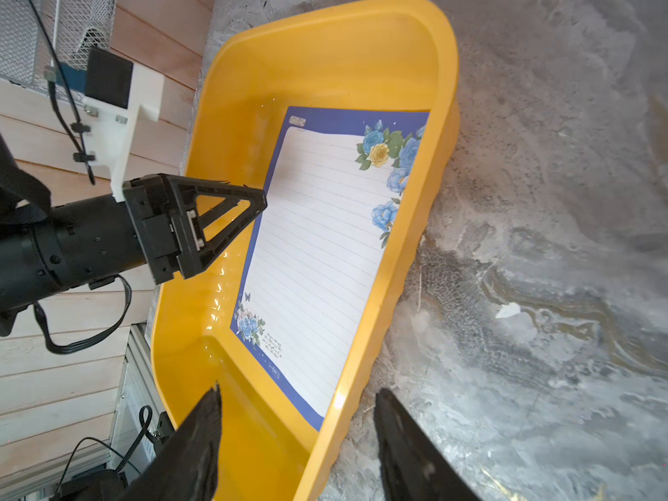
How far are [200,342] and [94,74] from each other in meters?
0.273

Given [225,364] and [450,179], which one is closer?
[450,179]

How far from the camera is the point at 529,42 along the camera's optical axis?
177mm

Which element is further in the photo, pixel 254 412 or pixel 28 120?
pixel 28 120

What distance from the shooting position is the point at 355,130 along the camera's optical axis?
0.785 feet

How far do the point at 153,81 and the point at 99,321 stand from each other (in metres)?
0.502

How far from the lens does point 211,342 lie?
0.336 m

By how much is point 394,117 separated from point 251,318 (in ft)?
0.747

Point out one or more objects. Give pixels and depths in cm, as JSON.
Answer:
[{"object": "worktop", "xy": [565, 217], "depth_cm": 16.4}]

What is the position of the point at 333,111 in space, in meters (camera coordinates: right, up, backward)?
(-0.002, 0.117, -0.253)

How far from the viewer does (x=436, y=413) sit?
19.3 centimetres

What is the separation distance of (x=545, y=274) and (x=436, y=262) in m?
0.055

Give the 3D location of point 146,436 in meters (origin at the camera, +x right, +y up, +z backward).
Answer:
(-0.286, -0.265, -0.396)

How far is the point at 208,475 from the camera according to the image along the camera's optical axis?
6.7 centimetres

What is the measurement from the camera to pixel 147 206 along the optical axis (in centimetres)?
17.1

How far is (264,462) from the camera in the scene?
244 mm

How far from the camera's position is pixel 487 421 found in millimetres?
178

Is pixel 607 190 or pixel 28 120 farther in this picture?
pixel 28 120
